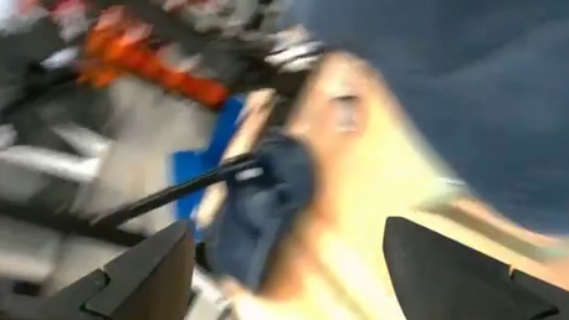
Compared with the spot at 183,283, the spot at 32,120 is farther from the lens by 29.0 cm.
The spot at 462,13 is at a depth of 18.4 cm.
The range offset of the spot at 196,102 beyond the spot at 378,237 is 227.5 cm.
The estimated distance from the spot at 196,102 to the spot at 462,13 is 267.6 cm.
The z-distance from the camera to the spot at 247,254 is 65.0 cm.
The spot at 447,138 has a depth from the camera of 21.5 cm.
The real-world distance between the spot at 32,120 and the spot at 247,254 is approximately 38.4 cm.
